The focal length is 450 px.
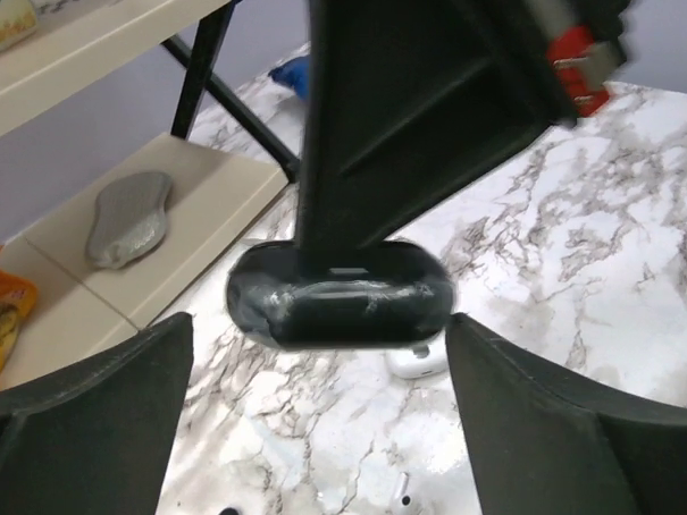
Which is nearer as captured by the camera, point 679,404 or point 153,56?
point 679,404

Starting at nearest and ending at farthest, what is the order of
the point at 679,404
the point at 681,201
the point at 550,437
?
1. the point at 550,437
2. the point at 679,404
3. the point at 681,201

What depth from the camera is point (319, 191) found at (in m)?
0.128

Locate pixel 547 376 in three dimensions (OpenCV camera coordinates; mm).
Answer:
(42, 25, 91)

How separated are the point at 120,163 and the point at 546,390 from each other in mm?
642

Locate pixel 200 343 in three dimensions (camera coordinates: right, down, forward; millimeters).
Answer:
(-134, 80, 411)

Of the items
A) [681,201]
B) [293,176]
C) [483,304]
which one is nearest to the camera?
[483,304]

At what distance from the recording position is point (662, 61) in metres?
0.559

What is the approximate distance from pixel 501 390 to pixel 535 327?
0.954ft

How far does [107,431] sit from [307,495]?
0.252m

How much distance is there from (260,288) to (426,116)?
0.063 metres

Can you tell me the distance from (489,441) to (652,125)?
0.538 meters

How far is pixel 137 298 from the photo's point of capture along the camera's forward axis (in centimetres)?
42.4

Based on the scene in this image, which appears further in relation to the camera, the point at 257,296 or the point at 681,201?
the point at 681,201

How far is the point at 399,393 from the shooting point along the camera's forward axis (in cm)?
34.5

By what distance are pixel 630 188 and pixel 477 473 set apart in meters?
0.431

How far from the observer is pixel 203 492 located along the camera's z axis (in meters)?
0.319

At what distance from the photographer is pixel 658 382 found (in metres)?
0.316

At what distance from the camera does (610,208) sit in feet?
1.419

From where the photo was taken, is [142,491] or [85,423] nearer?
[85,423]

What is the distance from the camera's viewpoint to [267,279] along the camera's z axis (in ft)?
0.406

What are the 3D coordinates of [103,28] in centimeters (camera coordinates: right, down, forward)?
(-17.9, -17.1, 33.1)

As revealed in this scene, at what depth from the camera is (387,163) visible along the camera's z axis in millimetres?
125
